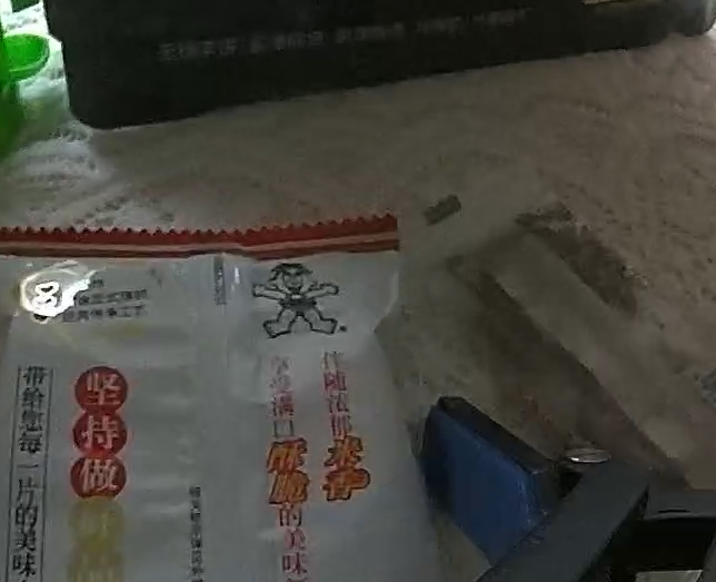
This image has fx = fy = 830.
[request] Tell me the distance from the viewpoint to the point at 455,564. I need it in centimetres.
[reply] 13.2 centimetres.
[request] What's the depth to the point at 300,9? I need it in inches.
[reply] Looks like 8.3 inches.
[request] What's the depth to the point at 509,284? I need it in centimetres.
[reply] I'd estimate 18.0 centimetres.
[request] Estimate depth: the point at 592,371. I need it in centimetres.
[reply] It's 16.3 centimetres away.
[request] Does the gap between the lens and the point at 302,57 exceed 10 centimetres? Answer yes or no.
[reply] Yes.
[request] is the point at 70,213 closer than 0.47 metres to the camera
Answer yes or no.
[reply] Yes.
